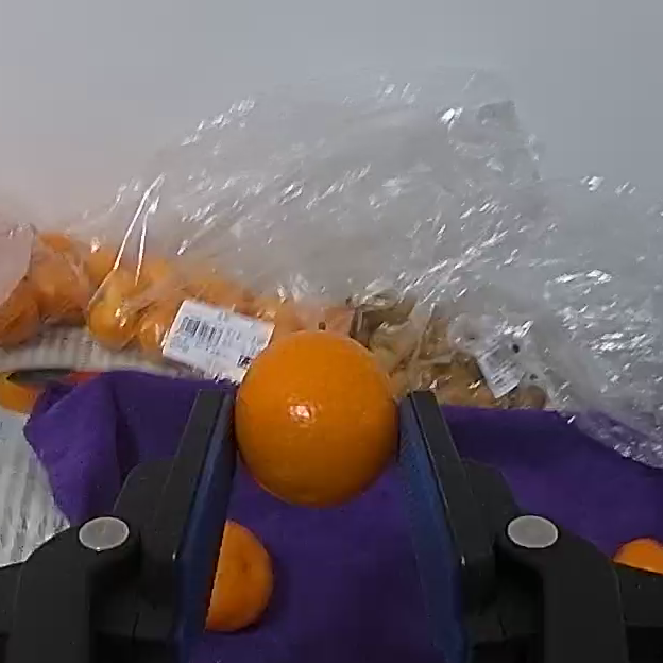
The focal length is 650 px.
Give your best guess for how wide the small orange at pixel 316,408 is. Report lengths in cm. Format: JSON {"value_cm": 2.8}
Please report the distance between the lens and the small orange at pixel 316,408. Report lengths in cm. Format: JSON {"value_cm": 10.9}
